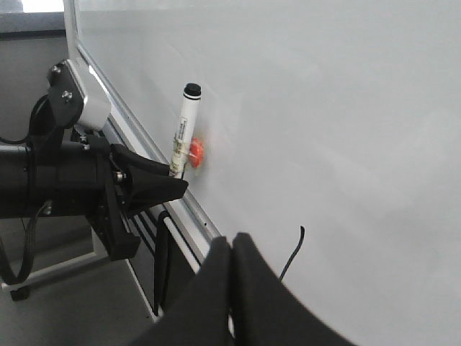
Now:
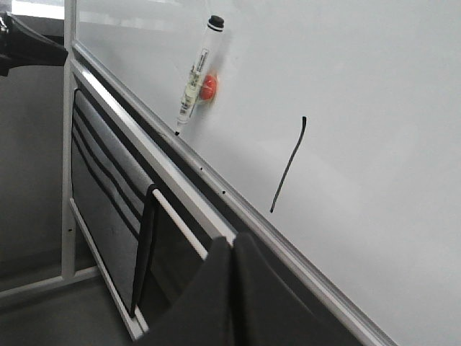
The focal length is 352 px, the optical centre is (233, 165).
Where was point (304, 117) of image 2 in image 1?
[302, 226]
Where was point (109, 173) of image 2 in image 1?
hidden
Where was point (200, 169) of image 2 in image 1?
[204, 224]
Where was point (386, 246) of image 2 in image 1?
out of view
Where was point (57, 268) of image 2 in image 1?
[90, 241]
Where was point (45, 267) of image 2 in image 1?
[79, 243]
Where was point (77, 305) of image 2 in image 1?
[111, 277]
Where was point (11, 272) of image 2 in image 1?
[48, 249]
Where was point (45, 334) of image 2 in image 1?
[84, 305]
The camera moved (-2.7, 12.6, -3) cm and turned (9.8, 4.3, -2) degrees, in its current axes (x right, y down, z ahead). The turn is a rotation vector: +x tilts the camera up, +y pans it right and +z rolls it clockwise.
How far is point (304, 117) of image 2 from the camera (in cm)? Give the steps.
Match in image 1: (302, 226)
Lens distortion: small
Corrected for the turn = (302, 226) rotated by (-9.8, -4.3, 2) degrees = (274, 291)
Disparity in y = 291 − 117 = 174 px
Pixels from centre = 291 − 165 = 126 px
Depth = (focal length × move down − pixels from centre × move ahead) / disparity = (352 × 12.6 − 126 × (-3)) / 174 = (4435.2 − (-378)) / 174 = 4813.2 / 174 = 27.7 cm
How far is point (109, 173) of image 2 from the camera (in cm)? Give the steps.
Match in image 1: hidden, so can't triangulate
Depth ≈ 65.8 cm
